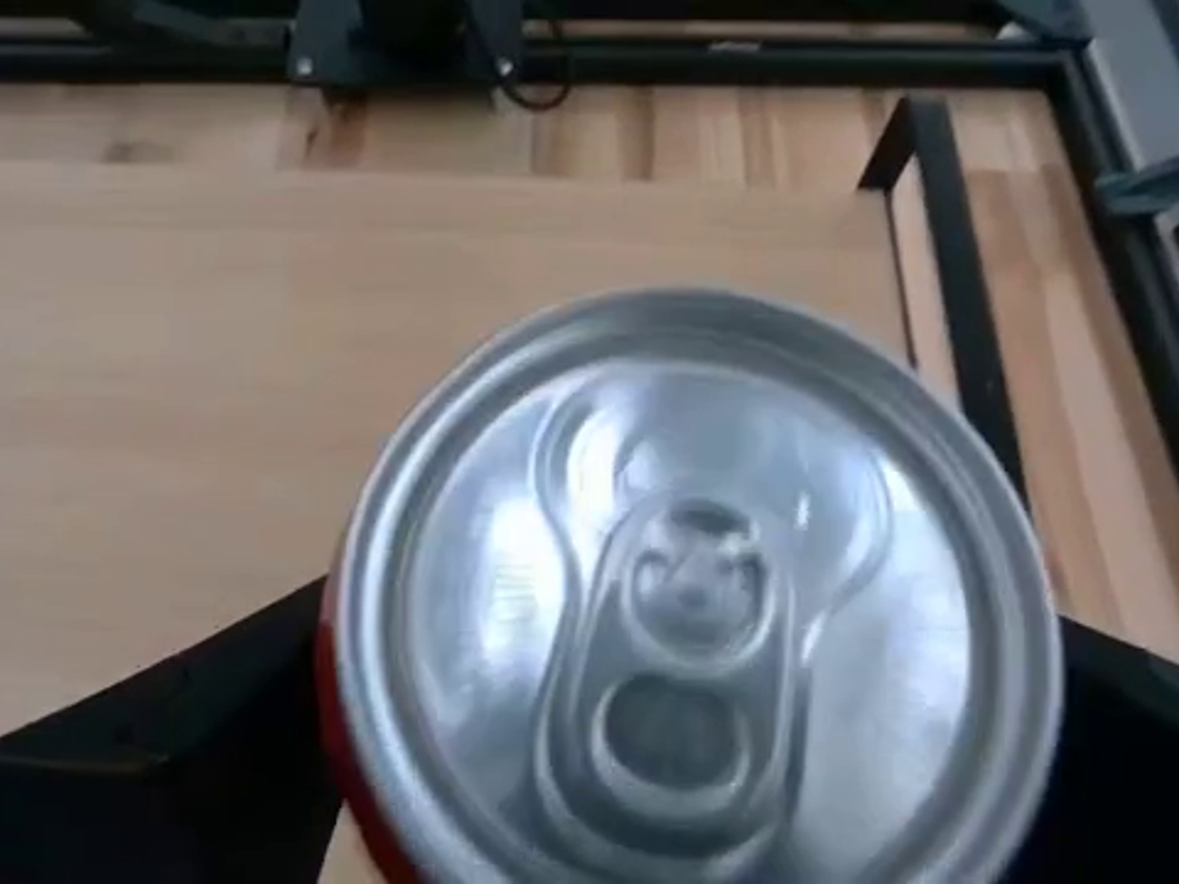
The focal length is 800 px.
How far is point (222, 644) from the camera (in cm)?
7.7
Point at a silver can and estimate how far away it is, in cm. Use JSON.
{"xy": [701, 664], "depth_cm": 6.5}
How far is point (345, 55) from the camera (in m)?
0.433
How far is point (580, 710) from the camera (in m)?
0.064
